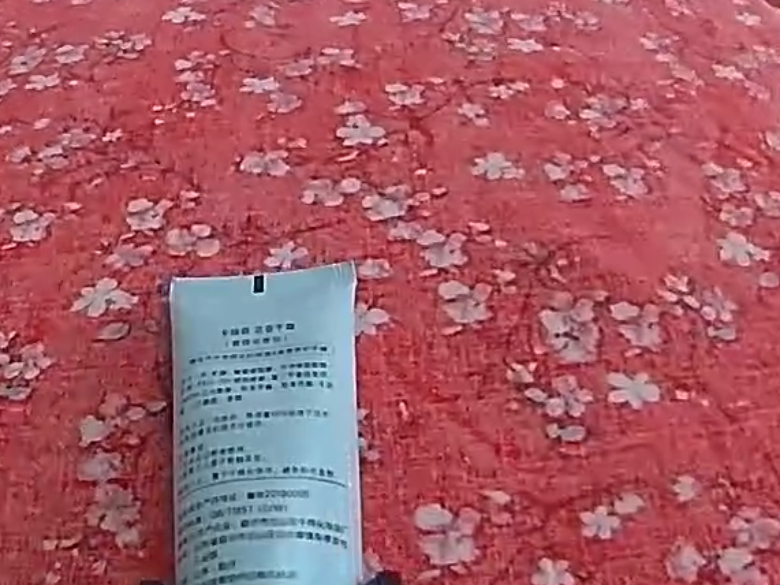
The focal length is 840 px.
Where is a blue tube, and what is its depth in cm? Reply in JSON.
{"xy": [267, 517], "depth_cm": 11.8}
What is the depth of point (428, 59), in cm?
22.7
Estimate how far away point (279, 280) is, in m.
0.149
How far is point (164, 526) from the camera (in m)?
0.142
